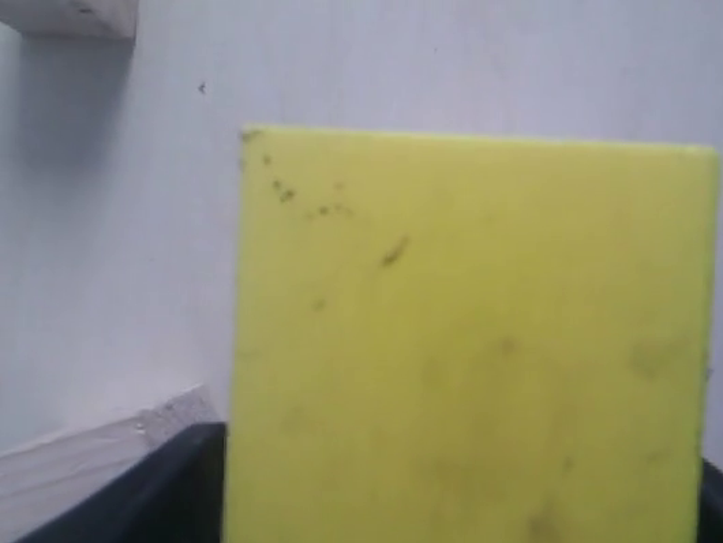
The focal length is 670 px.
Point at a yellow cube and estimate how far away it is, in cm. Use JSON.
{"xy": [475, 314], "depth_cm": 8.4}
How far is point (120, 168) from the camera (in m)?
0.227
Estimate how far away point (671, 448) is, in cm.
8.3
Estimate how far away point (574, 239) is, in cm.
8.4
